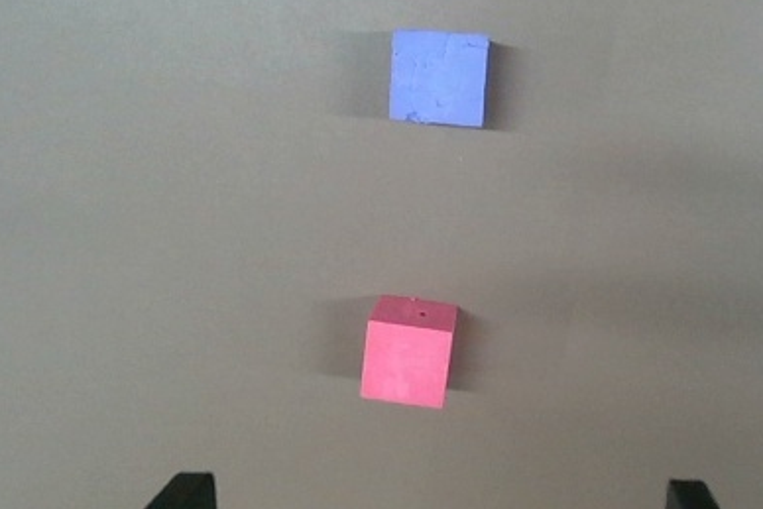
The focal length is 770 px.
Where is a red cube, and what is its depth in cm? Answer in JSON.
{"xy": [408, 354], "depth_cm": 54.0}
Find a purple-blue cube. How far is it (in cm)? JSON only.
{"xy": [441, 79], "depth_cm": 49.7}
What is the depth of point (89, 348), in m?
0.603
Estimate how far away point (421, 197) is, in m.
0.574
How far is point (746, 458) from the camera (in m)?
0.620
